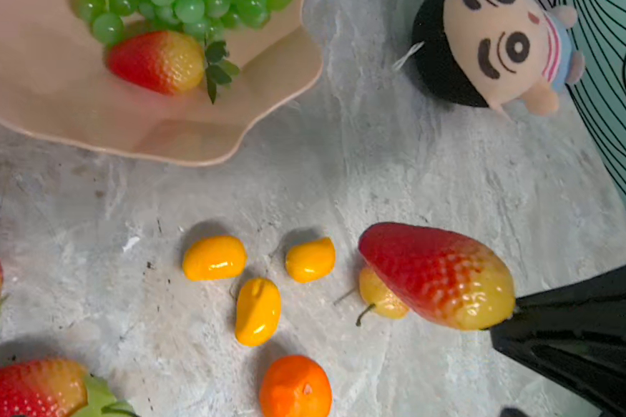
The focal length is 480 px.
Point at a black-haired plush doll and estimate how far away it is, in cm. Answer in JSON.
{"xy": [494, 48], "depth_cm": 37.4}
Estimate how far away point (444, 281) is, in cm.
18.6
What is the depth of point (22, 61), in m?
0.26
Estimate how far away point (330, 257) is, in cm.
31.8
